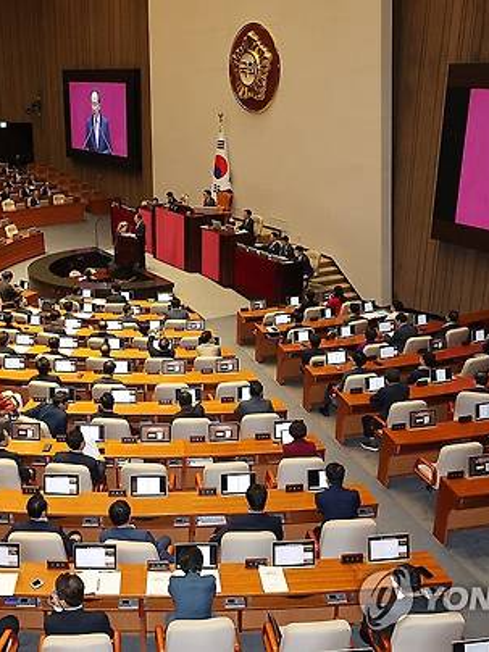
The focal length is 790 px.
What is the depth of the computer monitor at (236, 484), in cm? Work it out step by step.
Edges: (220, 482), (253, 482)
Physical size ≈ 37.9 cm
Size in pixels = 253 − 220 = 33 px
Depth = focal length × physical size / size in pixels = 790 × 37.9 / 33 = 907.3 cm
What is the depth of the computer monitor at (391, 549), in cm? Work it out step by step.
Edges: (367, 549), (410, 546)
Physical size ≈ 40.9 cm
Size in pixels = √((410 − 367)² + (549 − 546)²) = 43 px
Depth = focal length × physical size / size in pixels = 790 × 40.9 / 43 = 751.4 cm
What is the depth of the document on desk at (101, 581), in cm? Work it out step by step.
Edges: (77, 574), (121, 574)
Physical size ≈ 40.0 cm
Size in pixels = 121 − 77 = 44 px
Depth = focal length × physical size / size in pixels = 790 × 40.0 / 44 = 718.2 cm
